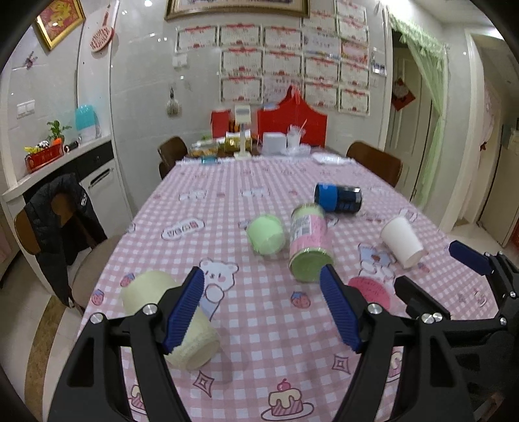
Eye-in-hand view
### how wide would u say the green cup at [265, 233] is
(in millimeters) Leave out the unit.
61

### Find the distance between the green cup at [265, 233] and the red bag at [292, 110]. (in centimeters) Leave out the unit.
95.7

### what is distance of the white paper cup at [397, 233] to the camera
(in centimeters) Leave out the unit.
31.5

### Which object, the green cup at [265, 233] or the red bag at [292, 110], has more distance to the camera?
red bag

